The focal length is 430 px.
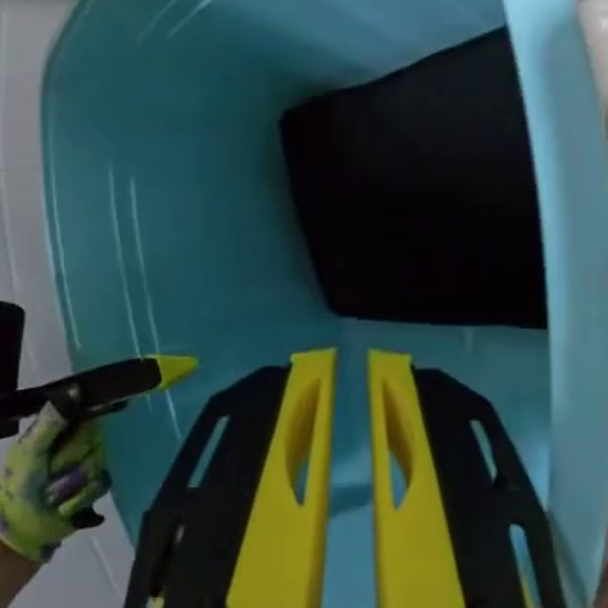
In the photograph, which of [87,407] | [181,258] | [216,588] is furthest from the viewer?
[181,258]

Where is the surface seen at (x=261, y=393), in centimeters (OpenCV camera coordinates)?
(-1.0, 2.1, 10.0)

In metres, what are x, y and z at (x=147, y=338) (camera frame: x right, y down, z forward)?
(-0.150, 0.030, 0.399)

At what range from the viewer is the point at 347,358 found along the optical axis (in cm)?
53.5

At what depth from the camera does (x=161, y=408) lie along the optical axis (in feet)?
1.317

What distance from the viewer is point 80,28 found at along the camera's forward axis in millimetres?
283

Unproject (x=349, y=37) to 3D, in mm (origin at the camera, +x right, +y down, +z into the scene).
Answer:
(33, -231, 336)

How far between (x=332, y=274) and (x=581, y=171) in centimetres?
42.6

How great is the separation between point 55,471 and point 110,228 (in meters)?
0.216

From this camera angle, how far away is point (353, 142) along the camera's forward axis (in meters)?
0.422

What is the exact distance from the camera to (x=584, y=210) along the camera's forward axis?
0.225 feet

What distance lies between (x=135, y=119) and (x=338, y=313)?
31.3cm

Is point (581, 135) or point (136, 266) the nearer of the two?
point (581, 135)

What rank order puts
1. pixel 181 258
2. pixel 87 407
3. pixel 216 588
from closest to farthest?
pixel 216 588
pixel 87 407
pixel 181 258

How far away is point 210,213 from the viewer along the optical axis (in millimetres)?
438

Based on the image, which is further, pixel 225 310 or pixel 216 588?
pixel 225 310

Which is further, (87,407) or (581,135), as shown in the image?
(87,407)

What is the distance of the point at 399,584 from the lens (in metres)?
0.057

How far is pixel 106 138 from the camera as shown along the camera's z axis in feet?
1.215

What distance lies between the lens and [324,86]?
0.427 meters

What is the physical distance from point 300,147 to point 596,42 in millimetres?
331

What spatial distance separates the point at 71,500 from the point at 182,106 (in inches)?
14.52

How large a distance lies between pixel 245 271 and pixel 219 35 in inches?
9.20
